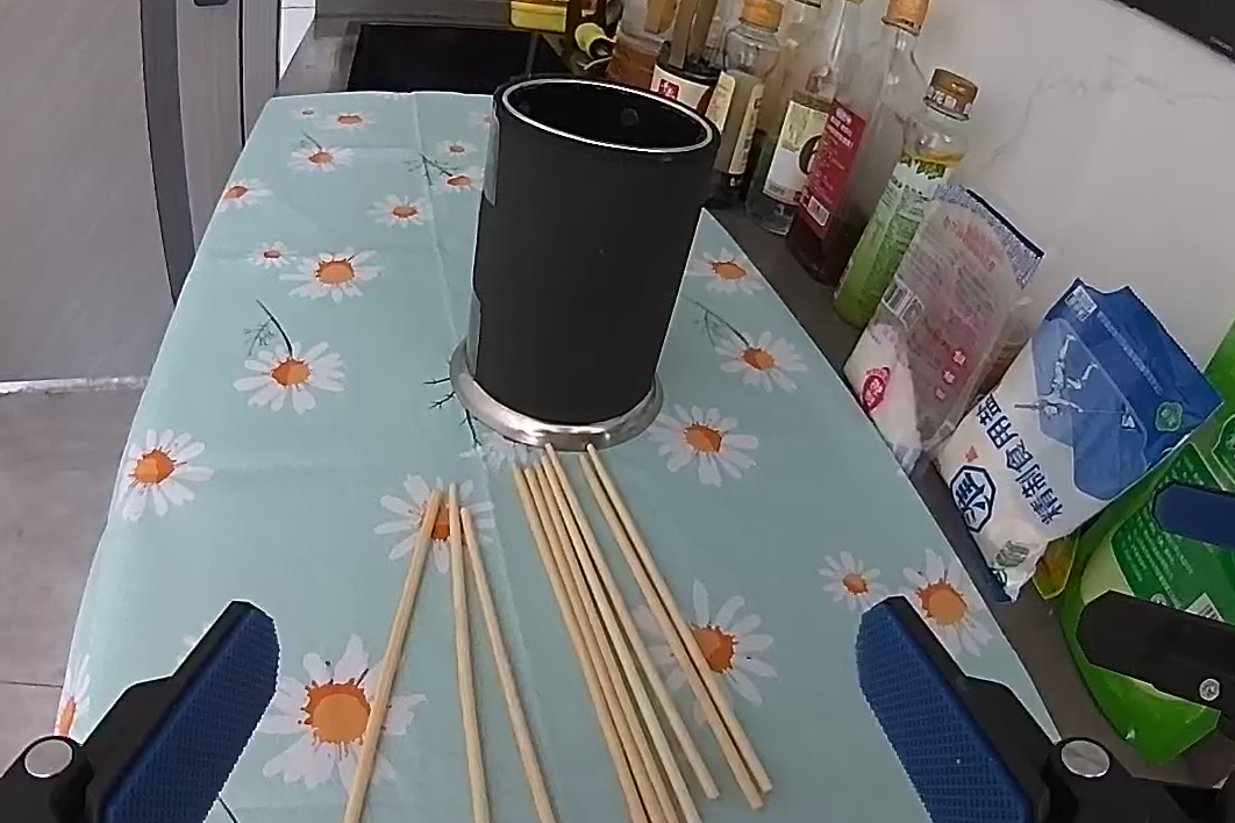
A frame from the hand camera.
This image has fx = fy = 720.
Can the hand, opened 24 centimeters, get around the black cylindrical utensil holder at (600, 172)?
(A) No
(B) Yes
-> B
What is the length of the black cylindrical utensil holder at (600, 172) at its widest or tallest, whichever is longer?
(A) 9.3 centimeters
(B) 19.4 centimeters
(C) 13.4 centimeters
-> B
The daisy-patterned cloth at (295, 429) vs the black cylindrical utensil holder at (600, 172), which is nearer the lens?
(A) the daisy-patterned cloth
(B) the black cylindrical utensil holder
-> B
